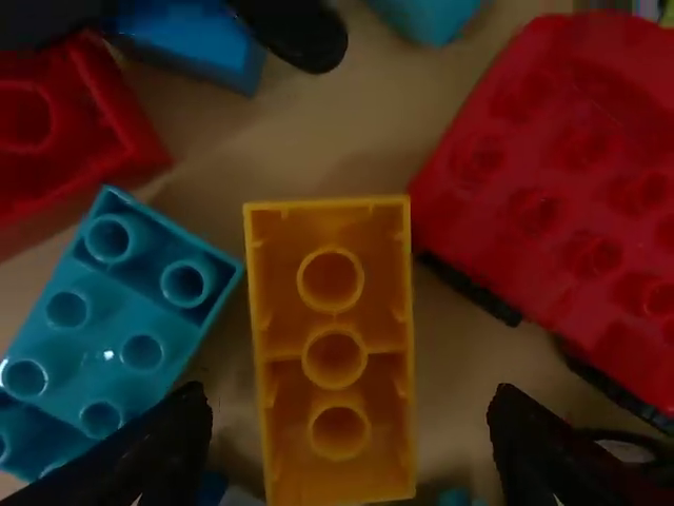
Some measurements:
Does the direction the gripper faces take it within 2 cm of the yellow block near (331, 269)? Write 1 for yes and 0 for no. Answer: 0
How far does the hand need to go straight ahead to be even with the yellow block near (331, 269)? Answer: It's 0.7 cm.
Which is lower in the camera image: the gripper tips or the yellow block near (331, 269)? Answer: The gripper tips are lower in the camera image.
